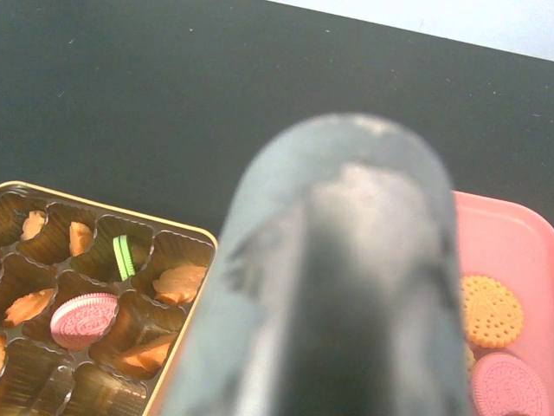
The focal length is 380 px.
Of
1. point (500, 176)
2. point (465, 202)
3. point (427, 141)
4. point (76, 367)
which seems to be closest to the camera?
point (76, 367)

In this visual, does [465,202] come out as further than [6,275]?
Yes

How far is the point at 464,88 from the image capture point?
1.284ft

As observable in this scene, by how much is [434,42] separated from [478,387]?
1.274ft

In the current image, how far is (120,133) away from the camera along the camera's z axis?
374 millimetres

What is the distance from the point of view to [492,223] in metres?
0.289

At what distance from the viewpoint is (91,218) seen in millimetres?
257

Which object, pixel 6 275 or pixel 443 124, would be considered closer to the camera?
pixel 6 275

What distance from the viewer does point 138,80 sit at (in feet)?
1.392

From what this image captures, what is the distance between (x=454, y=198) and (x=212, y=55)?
1.041 feet

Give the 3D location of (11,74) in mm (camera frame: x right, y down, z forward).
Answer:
(-314, -158, 444)

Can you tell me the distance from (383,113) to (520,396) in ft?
0.858

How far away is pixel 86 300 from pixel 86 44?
0.387m

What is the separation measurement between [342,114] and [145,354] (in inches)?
10.97

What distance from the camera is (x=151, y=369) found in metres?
0.202

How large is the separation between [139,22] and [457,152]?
1.423 feet

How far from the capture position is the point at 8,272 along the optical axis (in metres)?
0.236

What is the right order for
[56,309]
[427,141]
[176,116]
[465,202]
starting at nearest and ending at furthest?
[56,309], [465,202], [427,141], [176,116]

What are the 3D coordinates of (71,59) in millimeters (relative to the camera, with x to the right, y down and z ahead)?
(-250, -181, 456)

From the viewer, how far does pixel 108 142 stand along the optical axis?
0.366 m

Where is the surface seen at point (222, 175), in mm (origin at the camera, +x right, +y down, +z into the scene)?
(-48, -29, 335)

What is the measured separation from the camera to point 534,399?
21.3 cm

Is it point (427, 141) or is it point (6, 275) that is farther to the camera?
point (427, 141)
